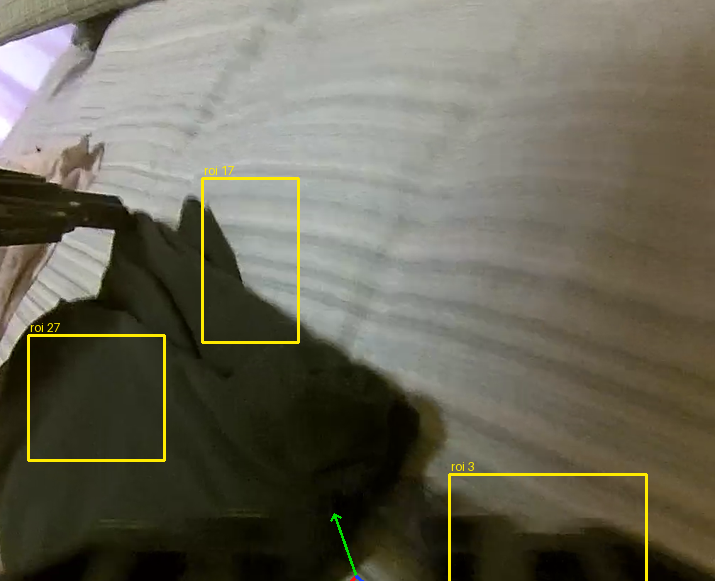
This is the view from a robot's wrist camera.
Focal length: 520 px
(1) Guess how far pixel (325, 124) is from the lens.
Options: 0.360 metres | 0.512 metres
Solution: 0.360 metres
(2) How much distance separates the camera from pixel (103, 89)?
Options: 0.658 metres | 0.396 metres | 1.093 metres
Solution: 0.658 metres
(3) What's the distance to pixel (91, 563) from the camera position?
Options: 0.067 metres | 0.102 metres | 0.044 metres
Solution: 0.067 metres
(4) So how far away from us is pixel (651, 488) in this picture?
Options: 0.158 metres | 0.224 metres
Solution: 0.158 metres
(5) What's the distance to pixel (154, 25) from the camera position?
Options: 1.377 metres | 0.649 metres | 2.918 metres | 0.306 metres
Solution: 0.649 metres
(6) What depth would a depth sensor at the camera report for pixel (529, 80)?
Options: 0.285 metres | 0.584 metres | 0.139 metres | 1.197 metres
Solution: 0.285 metres
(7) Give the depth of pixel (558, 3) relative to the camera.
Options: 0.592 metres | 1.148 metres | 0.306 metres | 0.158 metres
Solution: 0.306 metres
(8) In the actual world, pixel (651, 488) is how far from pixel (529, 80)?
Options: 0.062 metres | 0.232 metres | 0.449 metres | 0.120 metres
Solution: 0.232 metres
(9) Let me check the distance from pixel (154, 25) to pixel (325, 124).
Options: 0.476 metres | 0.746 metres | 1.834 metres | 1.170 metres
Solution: 0.476 metres
